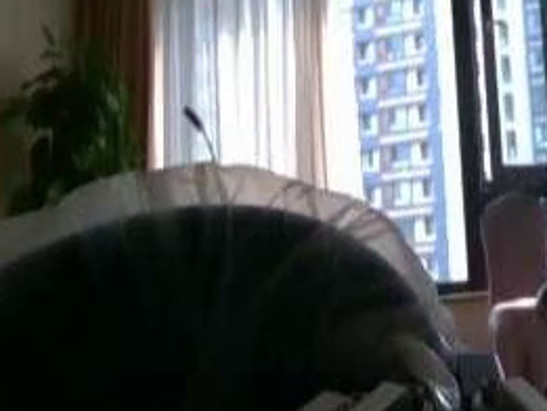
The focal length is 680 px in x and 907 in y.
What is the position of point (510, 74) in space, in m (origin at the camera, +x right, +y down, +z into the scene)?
(1.358, -0.565, 3.739)

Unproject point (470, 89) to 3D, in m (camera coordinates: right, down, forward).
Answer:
(1.171, -0.520, 3.918)

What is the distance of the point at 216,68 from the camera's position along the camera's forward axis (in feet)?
14.151

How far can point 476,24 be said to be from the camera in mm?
3929

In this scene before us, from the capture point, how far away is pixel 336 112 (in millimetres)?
4042

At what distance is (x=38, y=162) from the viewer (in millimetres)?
3680

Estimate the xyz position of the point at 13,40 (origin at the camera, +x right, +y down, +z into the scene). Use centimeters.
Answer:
(-140.4, -68.7, 399.3)

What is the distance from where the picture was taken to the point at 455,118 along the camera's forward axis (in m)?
3.937

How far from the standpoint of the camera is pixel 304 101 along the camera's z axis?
13.283 ft

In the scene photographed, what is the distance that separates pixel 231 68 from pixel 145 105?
55.5 centimetres

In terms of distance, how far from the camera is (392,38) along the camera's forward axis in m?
4.107

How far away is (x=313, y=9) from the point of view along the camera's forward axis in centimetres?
407.7

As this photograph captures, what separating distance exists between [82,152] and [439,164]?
6.388 feet

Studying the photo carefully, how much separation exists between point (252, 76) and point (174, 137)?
0.564m

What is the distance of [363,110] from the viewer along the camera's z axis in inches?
162.13
